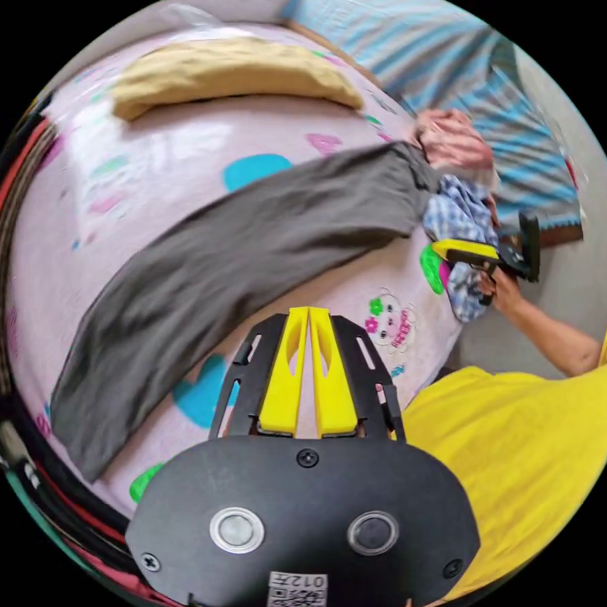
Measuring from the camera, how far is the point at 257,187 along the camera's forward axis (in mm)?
258

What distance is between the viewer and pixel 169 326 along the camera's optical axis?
191 millimetres

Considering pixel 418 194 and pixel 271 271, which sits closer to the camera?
pixel 271 271

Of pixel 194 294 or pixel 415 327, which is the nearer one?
pixel 194 294

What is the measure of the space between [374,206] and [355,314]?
0.709 ft

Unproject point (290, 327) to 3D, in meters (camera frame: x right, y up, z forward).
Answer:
(-0.007, -0.013, 0.103)

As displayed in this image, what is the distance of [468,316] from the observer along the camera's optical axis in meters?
0.47

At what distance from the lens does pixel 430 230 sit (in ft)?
1.35

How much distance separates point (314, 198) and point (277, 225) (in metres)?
0.09

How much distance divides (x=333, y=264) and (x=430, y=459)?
0.865 feet

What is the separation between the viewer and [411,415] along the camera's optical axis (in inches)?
11.61

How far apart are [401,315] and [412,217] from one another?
22.6 cm

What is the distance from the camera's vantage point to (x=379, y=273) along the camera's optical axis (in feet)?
1.12

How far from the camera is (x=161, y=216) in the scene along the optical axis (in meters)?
0.21

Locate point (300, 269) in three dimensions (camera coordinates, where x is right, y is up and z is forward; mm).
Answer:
(-4, 46, 260)

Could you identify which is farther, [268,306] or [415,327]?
[415,327]

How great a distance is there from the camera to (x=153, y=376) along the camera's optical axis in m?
0.18

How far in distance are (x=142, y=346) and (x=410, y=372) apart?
1.518 feet

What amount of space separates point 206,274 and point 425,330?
0.44 m

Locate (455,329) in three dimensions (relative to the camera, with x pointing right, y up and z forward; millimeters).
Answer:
(433, -69, 445)

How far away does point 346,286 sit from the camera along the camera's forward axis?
0.31 m
